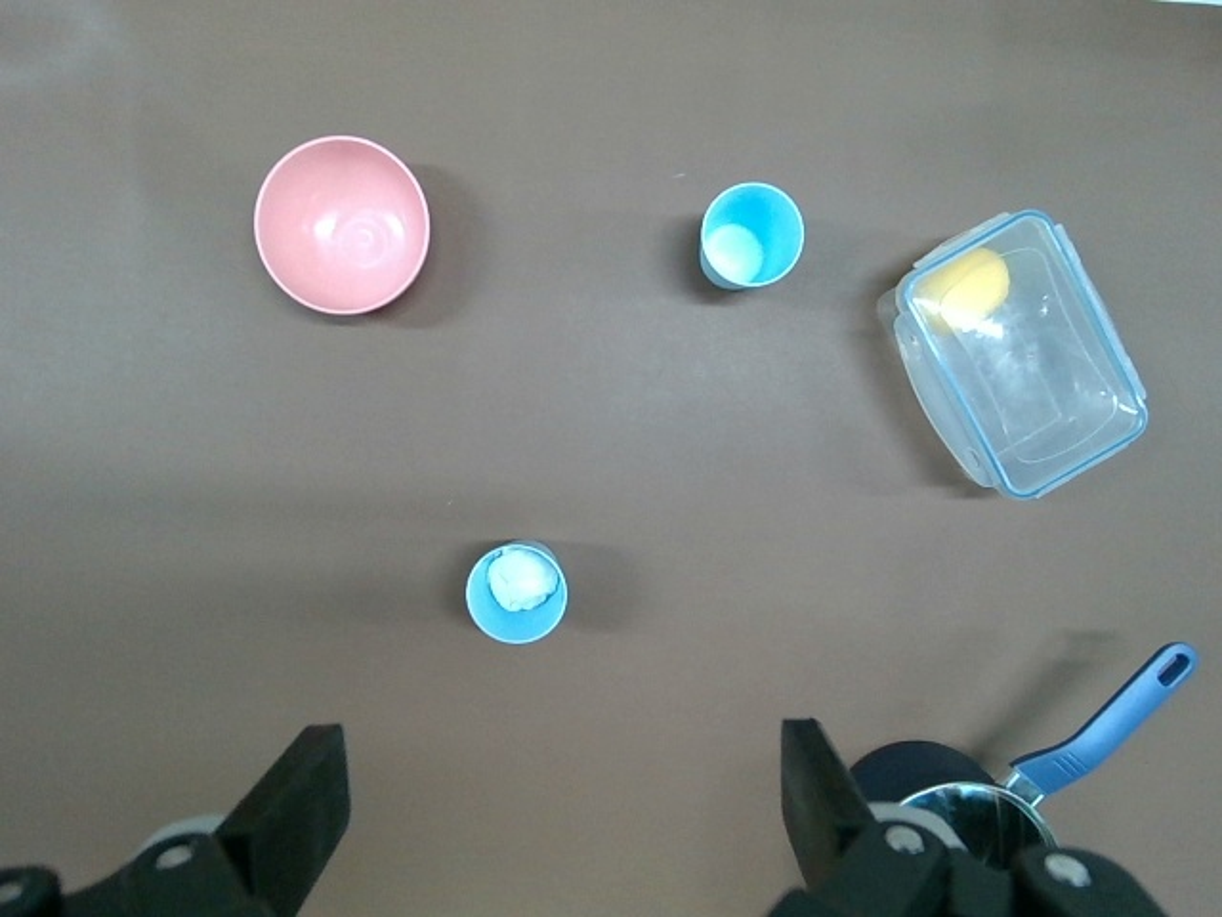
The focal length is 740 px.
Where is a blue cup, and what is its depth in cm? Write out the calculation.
Pixel: (753, 230)
Edges: (752, 182), (752, 287)
Size in the image = 287 - 182 = 105 px
True size: about 8.5 cm
Distance = focal length * true size / size in the image = 740 * 8.5 / 105 = 59.9 cm
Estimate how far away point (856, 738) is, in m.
0.666
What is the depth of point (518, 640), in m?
0.585
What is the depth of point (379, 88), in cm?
60.8
